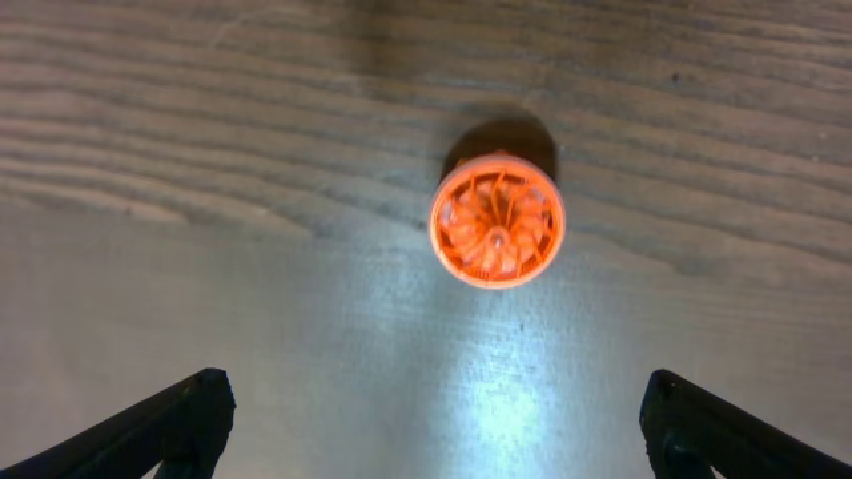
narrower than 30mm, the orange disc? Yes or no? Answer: no
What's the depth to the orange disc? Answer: 160mm
